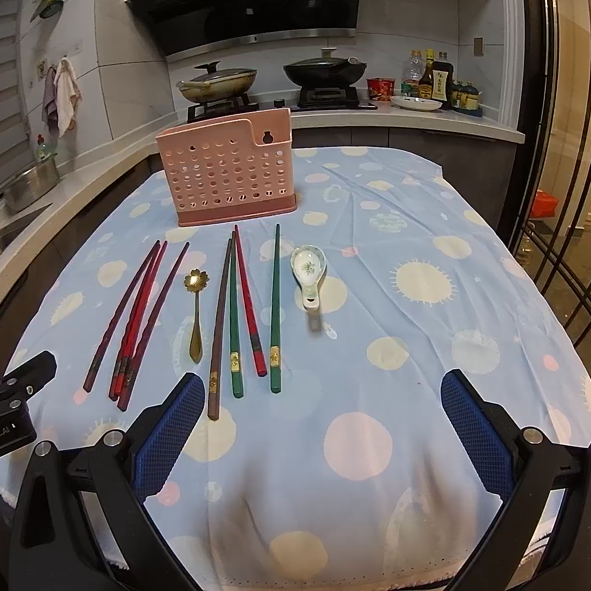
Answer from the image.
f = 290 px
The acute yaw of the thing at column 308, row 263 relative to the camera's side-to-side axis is 90 deg.
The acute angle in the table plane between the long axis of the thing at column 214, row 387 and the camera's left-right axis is 85 deg.
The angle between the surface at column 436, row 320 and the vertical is 90 deg.
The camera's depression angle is 43 deg.
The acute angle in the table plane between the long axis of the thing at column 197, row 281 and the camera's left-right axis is 81 deg.
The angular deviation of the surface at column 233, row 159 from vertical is 1 deg.
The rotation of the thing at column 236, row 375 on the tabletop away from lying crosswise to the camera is 80 deg.
